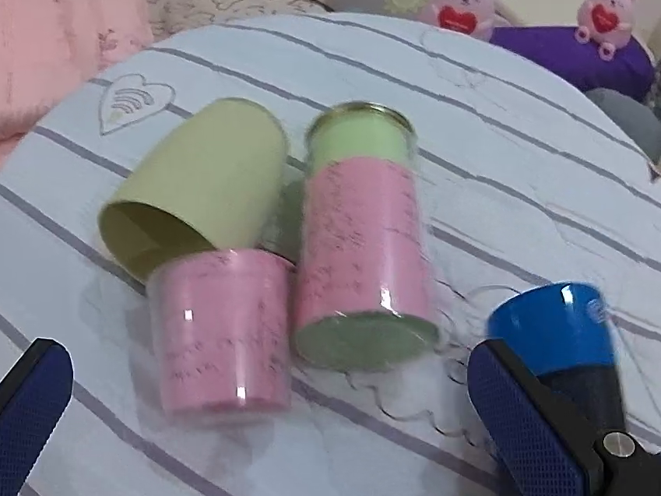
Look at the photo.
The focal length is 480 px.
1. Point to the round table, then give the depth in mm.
[550, 176], 315 millimeters
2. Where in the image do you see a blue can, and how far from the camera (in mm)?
[562, 328], 178 millimeters
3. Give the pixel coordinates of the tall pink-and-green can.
[367, 250]
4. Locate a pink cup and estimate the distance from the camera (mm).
[223, 343], 186 millimeters
